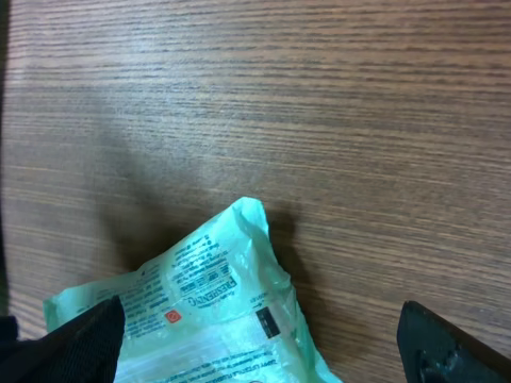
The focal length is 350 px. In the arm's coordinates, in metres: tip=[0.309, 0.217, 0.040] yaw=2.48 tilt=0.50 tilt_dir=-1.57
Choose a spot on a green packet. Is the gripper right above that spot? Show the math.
Green packet: pixel (217, 330)
Where the gripper would land: (292, 279)
Error right in the image: about -0.027 m
Error up in the image: about -0.019 m
Image right, in the arm's axes = (cos(yaw), sin(yaw)) = (cos(2.48), sin(2.48)) = (-0.789, 0.614)
Image up, in the arm's axes = (-sin(yaw), cos(yaw)) = (-0.614, -0.789)
Move = error right * image right + error up * image up = -0.027 * (-0.789, 0.614) + (-0.019) * (-0.614, -0.789) = (0.033, -0.002) m
New position = tip + move = (0.309, 0.217) + (0.033, -0.002) = (0.342, 0.215) m
Distance to move = sqrt(0.033^2 + (-0.002)^2) = 0.033 m
Lined up (within 0.02 m)? 0.033 >= 0.02, so no
